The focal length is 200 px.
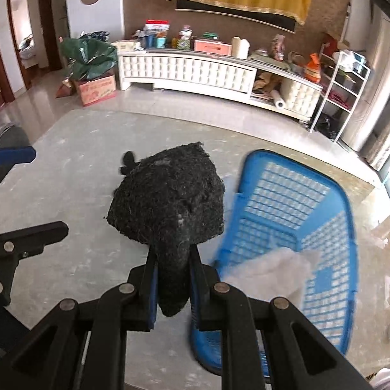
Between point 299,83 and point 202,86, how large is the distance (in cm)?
81.2

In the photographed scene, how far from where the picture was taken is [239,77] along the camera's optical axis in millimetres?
1321

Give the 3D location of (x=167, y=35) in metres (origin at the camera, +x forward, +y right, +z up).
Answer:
(1.232, -0.185, 1.344)

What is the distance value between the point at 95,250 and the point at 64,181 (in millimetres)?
183

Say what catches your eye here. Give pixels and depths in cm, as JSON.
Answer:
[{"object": "blue basket", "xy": [327, 213], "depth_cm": 24.5}]

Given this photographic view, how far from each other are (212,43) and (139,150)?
127.1cm

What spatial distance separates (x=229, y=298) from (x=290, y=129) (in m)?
1.661

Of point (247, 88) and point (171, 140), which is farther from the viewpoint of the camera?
point (247, 88)

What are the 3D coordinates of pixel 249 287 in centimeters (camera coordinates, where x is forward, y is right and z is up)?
(19.2, 6.2, -10.0)

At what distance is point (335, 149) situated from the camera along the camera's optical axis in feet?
4.593

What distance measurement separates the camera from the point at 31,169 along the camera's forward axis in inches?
13.98

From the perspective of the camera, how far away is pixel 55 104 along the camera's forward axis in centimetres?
146.0

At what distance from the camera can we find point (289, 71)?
1189mm

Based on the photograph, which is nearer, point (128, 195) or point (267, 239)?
point (128, 195)

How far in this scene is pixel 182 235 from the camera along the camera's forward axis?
0.095 m

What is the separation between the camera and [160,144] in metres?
0.436

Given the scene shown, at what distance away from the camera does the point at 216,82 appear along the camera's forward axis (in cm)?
139.9

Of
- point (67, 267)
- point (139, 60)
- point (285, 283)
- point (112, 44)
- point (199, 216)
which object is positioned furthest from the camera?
point (139, 60)
